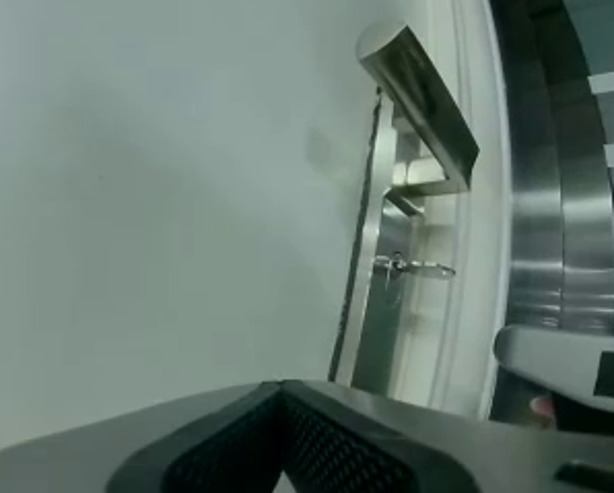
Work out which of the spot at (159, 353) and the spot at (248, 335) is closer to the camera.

spot at (159, 353)

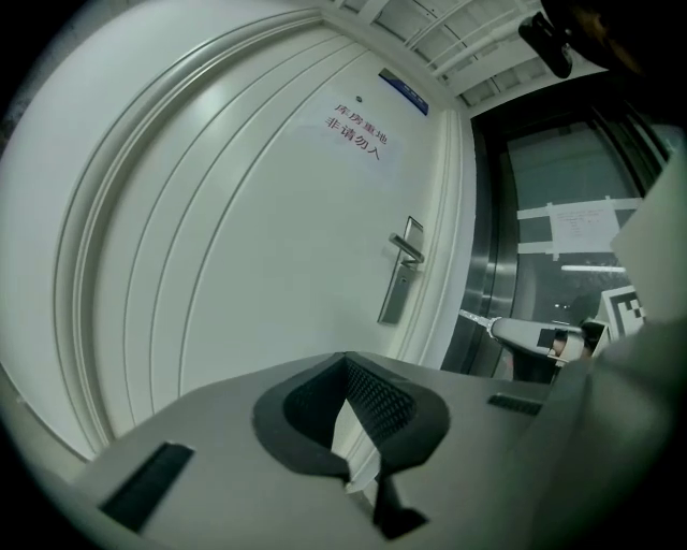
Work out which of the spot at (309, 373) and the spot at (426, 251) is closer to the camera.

spot at (309, 373)

